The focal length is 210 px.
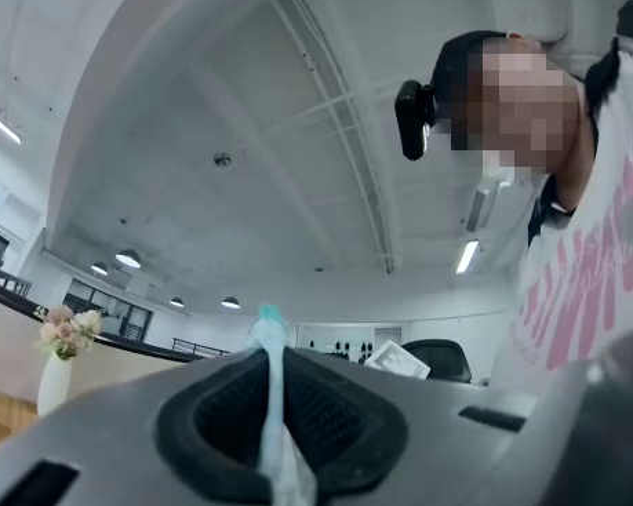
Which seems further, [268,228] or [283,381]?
[268,228]

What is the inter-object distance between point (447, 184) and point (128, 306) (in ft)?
27.61

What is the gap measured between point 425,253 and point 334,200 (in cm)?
259.9

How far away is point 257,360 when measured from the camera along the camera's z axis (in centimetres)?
9.4

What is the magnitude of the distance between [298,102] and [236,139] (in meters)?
0.97

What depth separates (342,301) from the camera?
17.722 feet

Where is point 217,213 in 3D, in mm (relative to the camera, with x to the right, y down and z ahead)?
(-1891, -778, 3629)

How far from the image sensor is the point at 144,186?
287.5 centimetres

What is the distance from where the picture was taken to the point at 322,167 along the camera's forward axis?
2.87 meters

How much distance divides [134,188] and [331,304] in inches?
207.45

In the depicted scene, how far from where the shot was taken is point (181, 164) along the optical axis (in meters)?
2.64

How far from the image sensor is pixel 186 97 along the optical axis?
1.81 metres

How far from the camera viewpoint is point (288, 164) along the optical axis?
2.83 meters

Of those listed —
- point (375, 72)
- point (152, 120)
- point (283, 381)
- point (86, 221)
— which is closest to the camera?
point (283, 381)

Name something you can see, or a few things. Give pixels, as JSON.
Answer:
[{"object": "pouch", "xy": [277, 448]}]

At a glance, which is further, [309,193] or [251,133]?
[309,193]

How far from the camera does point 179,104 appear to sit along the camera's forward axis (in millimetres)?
1864

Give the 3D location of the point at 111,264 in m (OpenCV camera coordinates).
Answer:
(-6.142, 0.411, 4.389)
